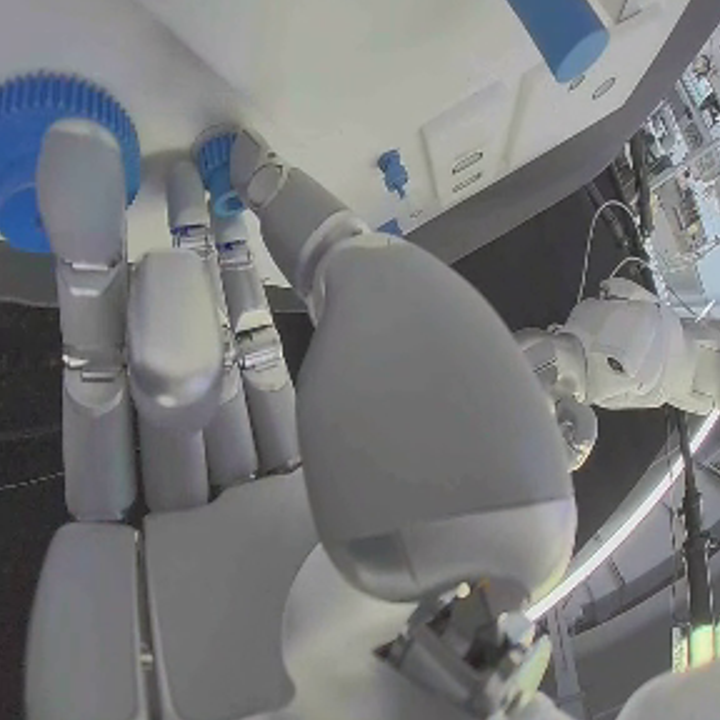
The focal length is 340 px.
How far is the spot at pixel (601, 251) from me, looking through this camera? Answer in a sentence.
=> It's 662 mm away.
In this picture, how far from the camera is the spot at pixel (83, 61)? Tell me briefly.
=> Maybe 51 mm.
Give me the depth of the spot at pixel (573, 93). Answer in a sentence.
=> I'd say 170 mm.
